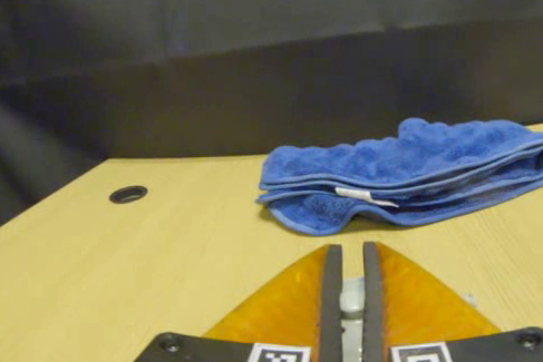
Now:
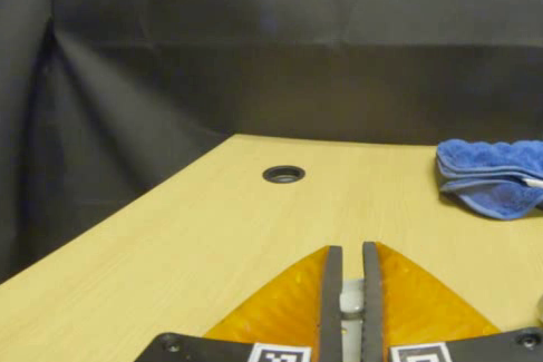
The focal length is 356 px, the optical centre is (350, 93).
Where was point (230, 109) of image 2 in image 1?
[98, 136]
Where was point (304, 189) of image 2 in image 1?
[144, 210]
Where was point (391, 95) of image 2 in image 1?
[230, 104]
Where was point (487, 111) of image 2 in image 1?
[335, 110]
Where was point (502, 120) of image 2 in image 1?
[354, 118]
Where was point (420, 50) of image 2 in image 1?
[247, 54]
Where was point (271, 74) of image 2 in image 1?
[119, 96]
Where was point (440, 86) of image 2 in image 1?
[277, 89]
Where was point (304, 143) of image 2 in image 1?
[164, 162]
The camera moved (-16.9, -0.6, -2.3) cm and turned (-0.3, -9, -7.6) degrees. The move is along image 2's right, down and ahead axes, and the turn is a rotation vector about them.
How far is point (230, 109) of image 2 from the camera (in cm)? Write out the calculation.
Match in image 1: (98, 136)
Lens distortion: too large to triangulate
Estimated depth ≈ 63.0 cm
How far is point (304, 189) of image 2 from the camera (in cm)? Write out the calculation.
Match in image 1: (144, 210)
Lens distortion: too large to triangulate
Estimated depth ≈ 43.6 cm
